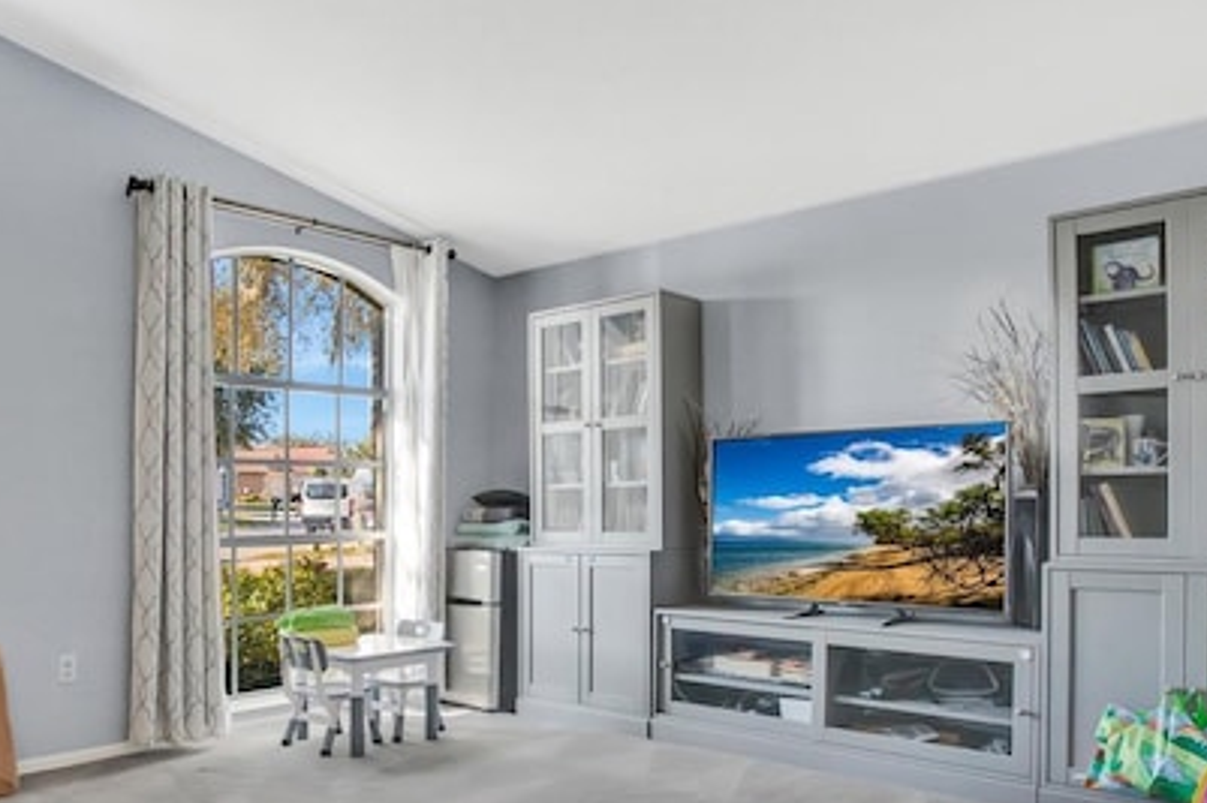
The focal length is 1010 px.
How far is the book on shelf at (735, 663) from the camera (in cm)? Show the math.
Edge pixels: (707, 659), (772, 667)
True span ≈ 28.7 cm
Span in the image = √((772 - 707)² + (667 - 659)²) = 65 px
Depth = focal length · true span / span in the image = 1010 · 28.7 / 65 = 446.0 cm
